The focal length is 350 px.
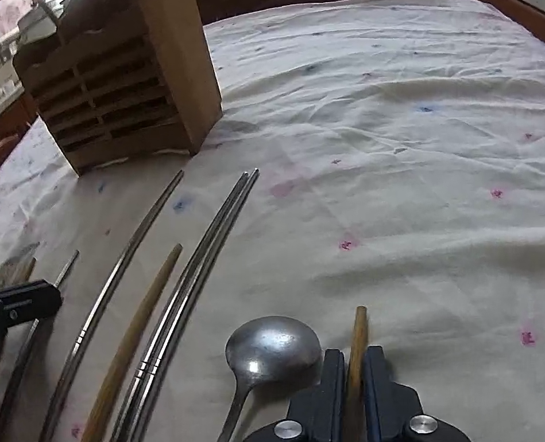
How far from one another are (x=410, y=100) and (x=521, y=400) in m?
0.210

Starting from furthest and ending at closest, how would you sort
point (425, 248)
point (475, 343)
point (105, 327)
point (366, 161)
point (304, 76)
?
1. point (304, 76)
2. point (366, 161)
3. point (105, 327)
4. point (425, 248)
5. point (475, 343)

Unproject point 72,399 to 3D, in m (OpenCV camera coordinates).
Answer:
(-0.107, 0.083, 0.142)

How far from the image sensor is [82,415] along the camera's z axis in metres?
0.134

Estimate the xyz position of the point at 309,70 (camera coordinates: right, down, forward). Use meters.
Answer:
(0.028, -0.142, 0.309)

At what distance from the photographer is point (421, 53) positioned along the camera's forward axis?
0.966 ft

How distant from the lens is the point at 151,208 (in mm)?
222

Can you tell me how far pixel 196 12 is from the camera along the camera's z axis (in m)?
0.230

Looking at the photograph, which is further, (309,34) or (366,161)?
(309,34)

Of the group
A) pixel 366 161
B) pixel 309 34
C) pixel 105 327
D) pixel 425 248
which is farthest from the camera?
pixel 309 34

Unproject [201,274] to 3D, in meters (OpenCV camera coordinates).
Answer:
(-0.035, 0.025, 0.170)

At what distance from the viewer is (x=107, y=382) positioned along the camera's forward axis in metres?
0.141

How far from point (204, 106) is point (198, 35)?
57mm

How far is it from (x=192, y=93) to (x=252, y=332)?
7.22 inches

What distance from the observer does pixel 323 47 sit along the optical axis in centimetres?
34.9

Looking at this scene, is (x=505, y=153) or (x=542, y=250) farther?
(x=505, y=153)

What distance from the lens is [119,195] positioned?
0.805 feet

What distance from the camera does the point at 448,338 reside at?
0.113 meters

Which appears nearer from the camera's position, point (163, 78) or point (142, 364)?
point (142, 364)

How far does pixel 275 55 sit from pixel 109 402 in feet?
1.166

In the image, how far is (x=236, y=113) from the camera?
0.920 ft

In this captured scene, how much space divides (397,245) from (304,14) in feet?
1.438

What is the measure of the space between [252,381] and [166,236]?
0.106m
